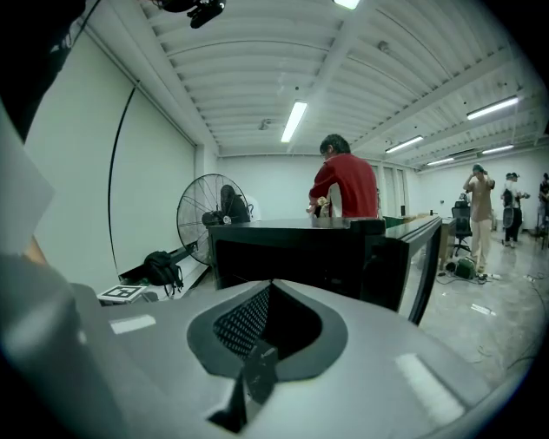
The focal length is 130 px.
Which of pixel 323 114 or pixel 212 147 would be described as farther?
pixel 212 147

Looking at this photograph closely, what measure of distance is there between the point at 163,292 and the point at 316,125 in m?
4.10

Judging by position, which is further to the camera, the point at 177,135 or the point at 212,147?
the point at 212,147

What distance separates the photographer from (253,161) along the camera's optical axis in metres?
3.72

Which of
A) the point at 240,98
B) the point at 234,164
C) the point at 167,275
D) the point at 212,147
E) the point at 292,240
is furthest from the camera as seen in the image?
the point at 234,164

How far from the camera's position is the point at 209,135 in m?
2.63

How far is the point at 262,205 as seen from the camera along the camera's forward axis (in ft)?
12.44

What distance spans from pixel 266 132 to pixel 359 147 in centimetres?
270.6

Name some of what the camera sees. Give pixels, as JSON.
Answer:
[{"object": "door", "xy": [422, 259]}, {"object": "fridge", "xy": [292, 254]}]

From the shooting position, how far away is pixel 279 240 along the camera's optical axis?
249 mm

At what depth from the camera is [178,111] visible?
54.08 inches

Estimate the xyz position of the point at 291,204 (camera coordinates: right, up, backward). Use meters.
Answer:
(0.503, 0.451, -3.857)

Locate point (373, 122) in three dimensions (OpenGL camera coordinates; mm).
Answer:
(2396, 2311, -2273)

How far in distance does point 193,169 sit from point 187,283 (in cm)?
229.1

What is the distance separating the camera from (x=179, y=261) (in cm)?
195.4

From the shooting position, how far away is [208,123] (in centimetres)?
225.8

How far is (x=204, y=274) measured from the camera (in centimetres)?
229.5

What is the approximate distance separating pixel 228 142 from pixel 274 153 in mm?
1387
